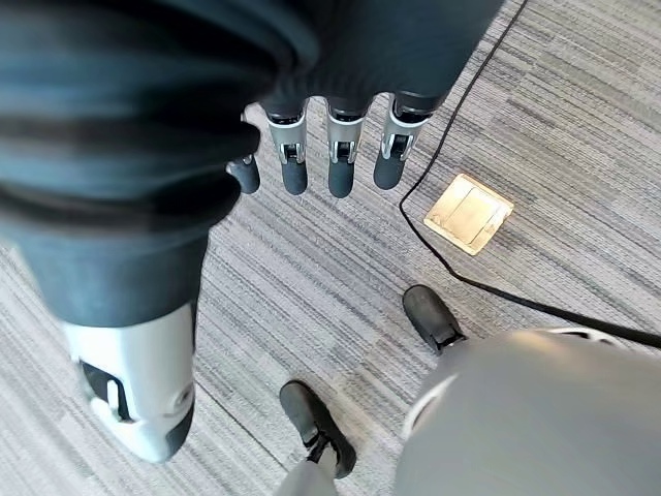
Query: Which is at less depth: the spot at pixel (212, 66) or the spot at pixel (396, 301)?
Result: The spot at pixel (212, 66) is nearer the lens.
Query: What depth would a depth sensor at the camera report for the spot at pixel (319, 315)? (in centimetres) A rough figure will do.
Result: It's roughly 63 cm from the lens.
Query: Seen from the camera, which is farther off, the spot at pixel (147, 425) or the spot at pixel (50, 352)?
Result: The spot at pixel (50, 352) is further.
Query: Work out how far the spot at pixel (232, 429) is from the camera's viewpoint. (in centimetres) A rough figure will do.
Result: 65 cm.
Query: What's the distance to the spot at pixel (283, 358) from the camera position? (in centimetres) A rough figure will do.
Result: 64 cm, roughly.
